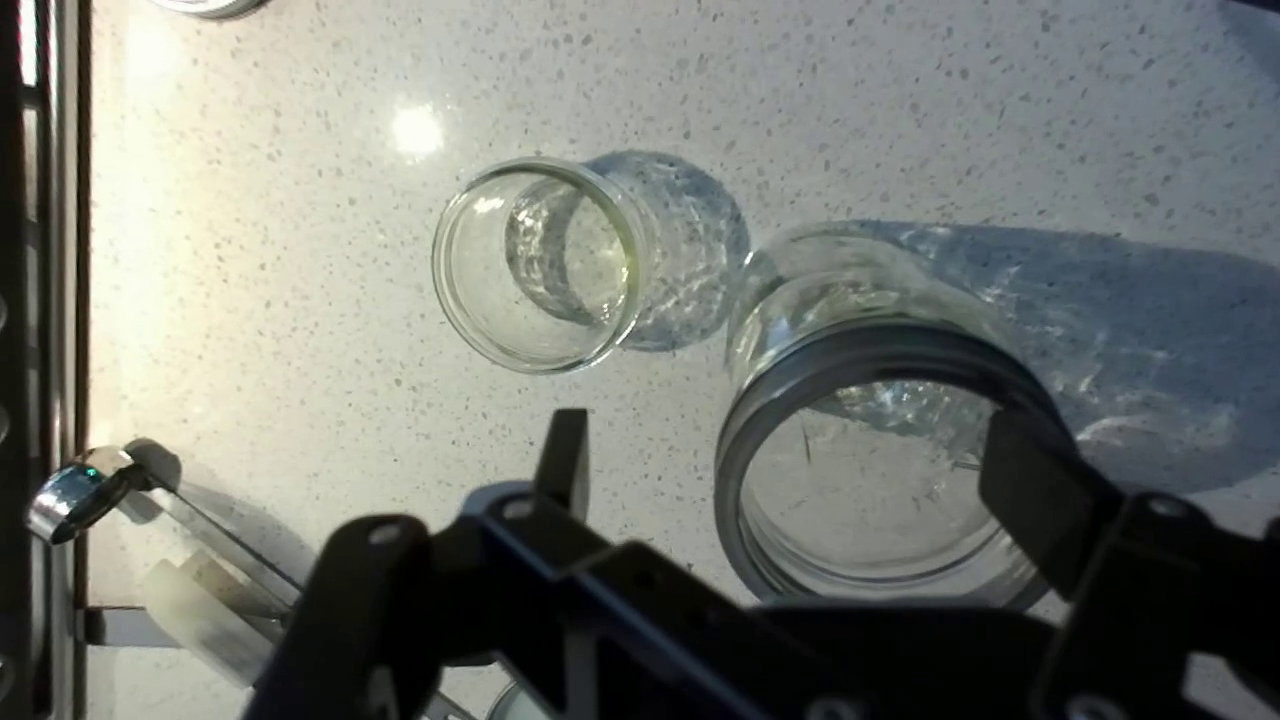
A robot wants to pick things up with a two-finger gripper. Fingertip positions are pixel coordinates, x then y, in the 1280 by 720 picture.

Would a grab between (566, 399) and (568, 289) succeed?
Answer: Yes

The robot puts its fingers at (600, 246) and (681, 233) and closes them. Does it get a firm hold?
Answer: Yes

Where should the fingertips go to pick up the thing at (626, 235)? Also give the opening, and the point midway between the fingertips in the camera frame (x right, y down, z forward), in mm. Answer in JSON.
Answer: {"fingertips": [[588, 298], [630, 358]], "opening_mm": 32, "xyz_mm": [-16, -15, 320]}

